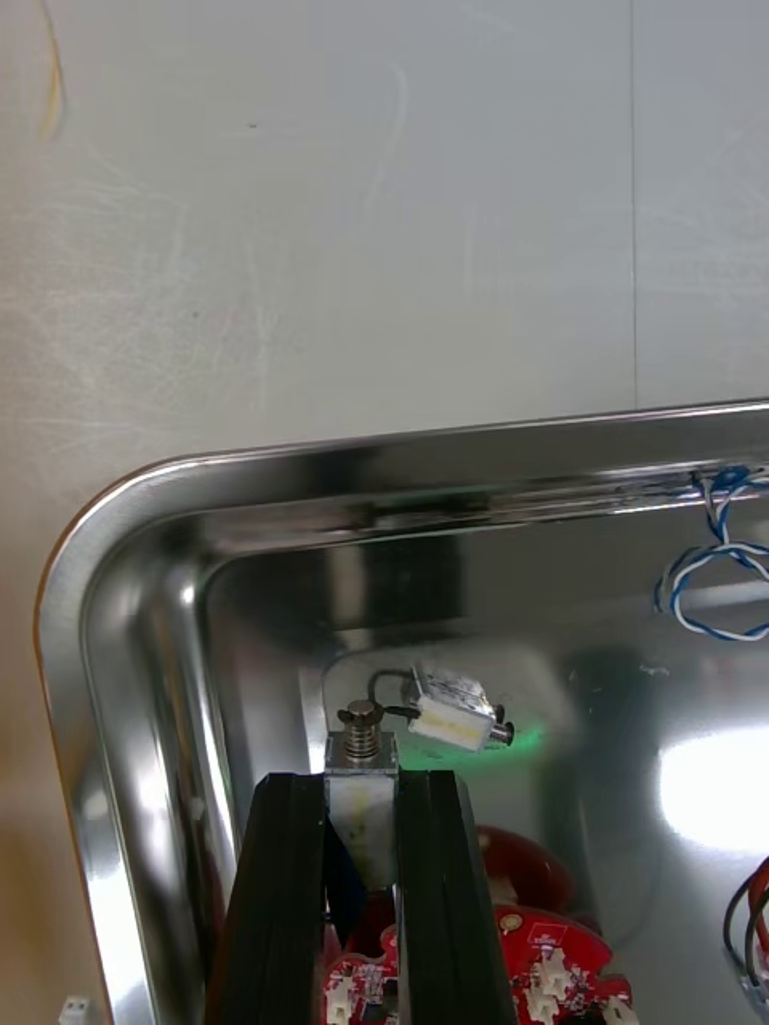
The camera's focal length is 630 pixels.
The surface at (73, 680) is 3.2 centimetres above the work surface.
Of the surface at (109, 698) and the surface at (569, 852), the surface at (569, 852) is lower.
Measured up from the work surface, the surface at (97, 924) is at 3.3 centimetres.
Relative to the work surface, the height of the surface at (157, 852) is 2.4 centimetres.
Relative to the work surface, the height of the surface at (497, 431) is 3.3 centimetres.
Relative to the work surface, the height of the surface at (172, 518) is 3.1 centimetres.
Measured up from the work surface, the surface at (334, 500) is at 3.1 centimetres.
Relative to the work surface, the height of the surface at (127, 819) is 2.9 centimetres.
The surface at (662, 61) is 0.0 centimetres above the work surface.
